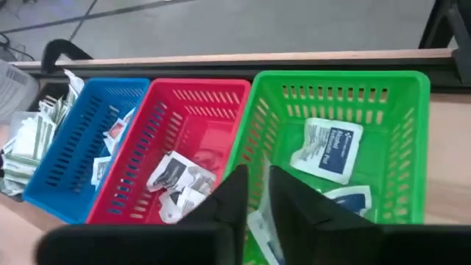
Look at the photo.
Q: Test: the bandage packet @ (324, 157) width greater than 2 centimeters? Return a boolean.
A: true
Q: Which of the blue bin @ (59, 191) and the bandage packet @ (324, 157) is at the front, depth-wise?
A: the bandage packet
